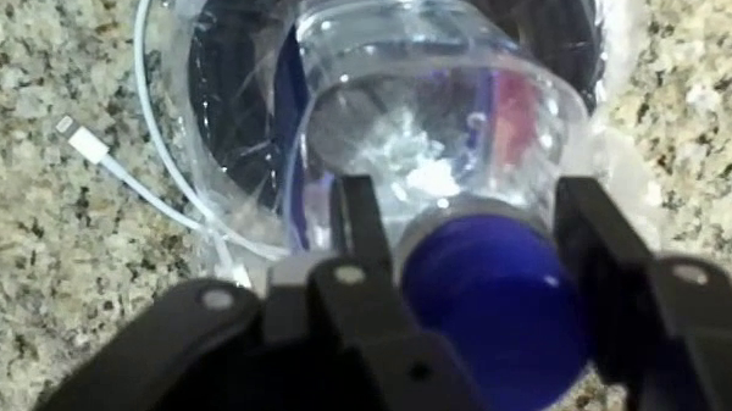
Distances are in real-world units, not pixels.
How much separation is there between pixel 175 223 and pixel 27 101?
67mm

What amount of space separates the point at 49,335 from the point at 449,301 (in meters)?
0.234

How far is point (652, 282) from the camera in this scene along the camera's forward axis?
133mm

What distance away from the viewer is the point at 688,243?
13.85 inches

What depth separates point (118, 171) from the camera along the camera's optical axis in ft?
1.012

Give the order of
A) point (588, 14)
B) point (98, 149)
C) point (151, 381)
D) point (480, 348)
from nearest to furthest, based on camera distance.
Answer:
point (151, 381) → point (480, 348) → point (588, 14) → point (98, 149)

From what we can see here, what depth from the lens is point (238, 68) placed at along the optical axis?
273 millimetres

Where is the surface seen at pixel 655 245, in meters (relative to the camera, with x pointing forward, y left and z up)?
(0.349, -0.109, -0.015)

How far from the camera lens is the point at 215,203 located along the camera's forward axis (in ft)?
1.021

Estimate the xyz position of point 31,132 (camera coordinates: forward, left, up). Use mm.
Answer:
(303, 116, 25)

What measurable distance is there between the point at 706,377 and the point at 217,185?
0.219 metres

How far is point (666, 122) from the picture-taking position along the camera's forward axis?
0.331 meters

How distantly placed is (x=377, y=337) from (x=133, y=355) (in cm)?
3.0

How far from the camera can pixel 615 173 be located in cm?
33.1

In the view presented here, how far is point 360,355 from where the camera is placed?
4.00 inches

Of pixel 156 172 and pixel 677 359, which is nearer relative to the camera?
pixel 677 359

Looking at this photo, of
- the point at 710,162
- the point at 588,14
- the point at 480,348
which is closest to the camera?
the point at 480,348

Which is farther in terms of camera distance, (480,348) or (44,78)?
(44,78)

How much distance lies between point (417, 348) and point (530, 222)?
0.197 feet

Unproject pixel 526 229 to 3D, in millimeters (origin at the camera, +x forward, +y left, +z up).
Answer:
(155, -27, -4)

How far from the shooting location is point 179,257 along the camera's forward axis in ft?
1.077

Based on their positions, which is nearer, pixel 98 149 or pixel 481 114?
pixel 481 114

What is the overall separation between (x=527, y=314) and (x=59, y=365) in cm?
24.5
